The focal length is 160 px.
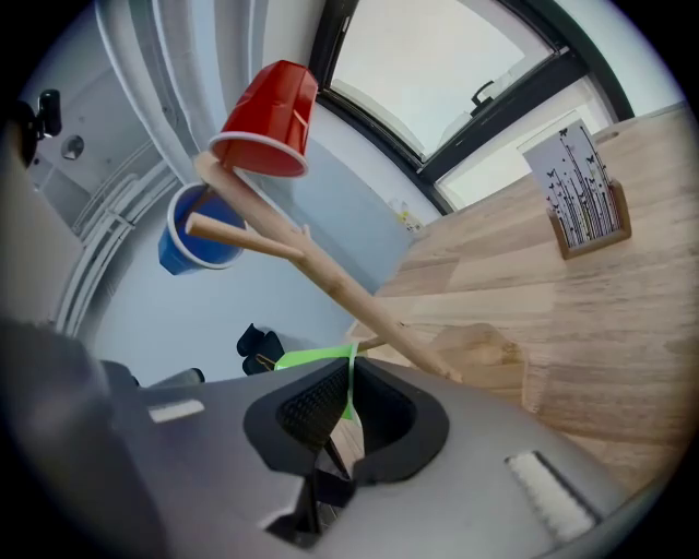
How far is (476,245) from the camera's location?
0.30 meters

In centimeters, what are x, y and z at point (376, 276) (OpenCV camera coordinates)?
(20.3, 0.0, 135.9)

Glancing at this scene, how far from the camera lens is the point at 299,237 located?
0.11 meters

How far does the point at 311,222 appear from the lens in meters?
1.34

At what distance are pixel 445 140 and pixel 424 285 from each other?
721 mm

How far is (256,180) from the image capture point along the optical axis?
1.24 m

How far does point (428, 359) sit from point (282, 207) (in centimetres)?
152.2

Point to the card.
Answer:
(579, 185)

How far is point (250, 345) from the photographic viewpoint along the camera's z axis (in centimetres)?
121.7

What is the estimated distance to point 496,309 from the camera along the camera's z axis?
0.17 meters

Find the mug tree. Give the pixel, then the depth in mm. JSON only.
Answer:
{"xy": [359, 301], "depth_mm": 118}

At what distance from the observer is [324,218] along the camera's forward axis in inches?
45.33

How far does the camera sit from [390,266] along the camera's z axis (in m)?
1.08

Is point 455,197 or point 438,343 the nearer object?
point 438,343

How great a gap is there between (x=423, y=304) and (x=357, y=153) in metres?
0.73

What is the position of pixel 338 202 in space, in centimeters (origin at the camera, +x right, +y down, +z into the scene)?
(-7.9, -42.6, 89.7)

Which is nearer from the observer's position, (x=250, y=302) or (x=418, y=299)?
(x=418, y=299)

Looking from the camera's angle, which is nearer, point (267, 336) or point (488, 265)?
point (488, 265)

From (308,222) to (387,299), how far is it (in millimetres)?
1163
